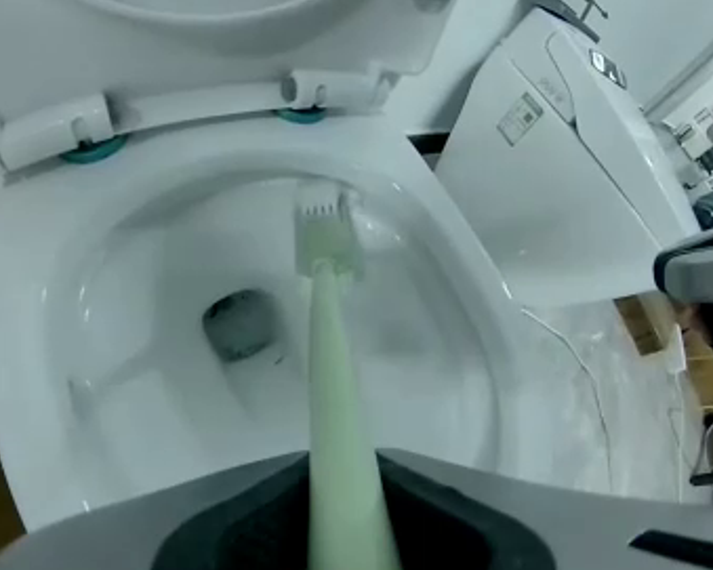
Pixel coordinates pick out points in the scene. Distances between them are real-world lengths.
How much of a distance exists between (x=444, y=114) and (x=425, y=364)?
2.457 ft

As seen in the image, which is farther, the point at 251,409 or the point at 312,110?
the point at 251,409

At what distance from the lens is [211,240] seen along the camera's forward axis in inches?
11.11

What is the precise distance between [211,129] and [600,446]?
3.701ft

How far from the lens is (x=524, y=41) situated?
0.52 m

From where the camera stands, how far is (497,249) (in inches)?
29.92

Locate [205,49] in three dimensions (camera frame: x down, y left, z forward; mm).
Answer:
(-145, 90, 157)

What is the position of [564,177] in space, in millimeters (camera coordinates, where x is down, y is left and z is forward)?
(-207, -399, 542)

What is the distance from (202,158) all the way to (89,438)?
202 millimetres

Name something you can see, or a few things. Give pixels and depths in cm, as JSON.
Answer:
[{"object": "brush handle", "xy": [343, 476], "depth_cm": 7.2}, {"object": "drain", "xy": [240, 322], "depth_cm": 41.1}]

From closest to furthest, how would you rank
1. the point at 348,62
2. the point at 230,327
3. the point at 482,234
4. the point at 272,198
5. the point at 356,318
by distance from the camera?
the point at 348,62, the point at 272,198, the point at 356,318, the point at 230,327, the point at 482,234

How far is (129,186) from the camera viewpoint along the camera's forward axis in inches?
6.93

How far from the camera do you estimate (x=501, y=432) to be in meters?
0.22

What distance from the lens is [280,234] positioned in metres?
0.32

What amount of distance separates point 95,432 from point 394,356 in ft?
0.84

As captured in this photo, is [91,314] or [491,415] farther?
[491,415]

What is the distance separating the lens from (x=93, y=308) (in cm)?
18.1

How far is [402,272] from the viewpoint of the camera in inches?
11.92
